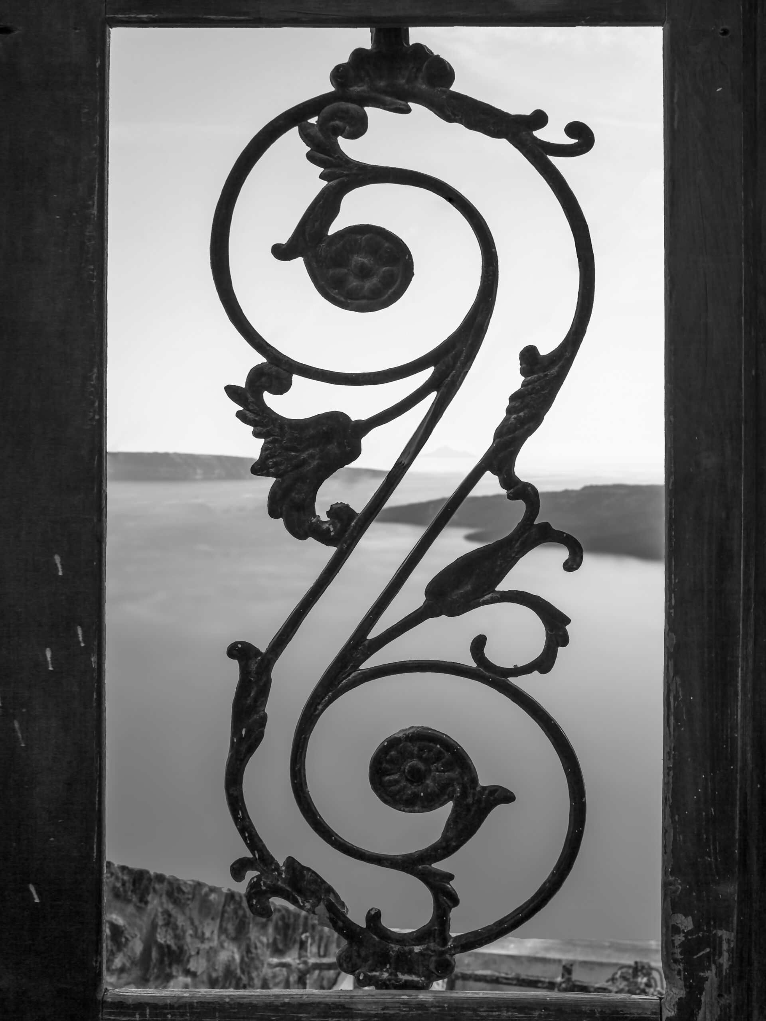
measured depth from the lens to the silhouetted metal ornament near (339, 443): 1.005 meters
